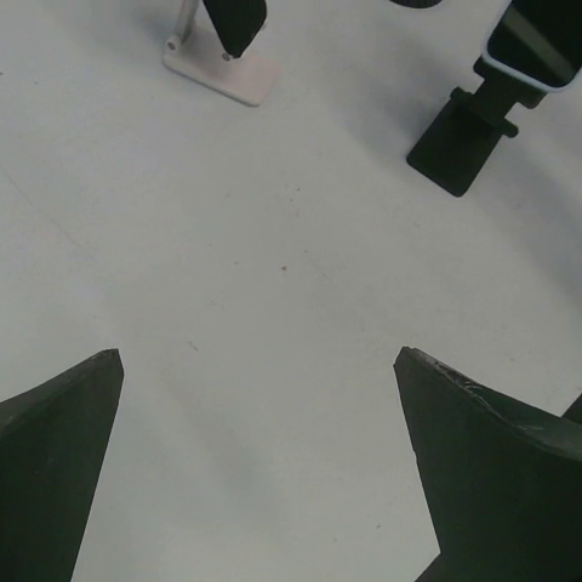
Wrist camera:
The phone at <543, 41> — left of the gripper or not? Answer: no
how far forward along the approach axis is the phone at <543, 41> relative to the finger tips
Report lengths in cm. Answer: About 29.0 centimetres, forward only.
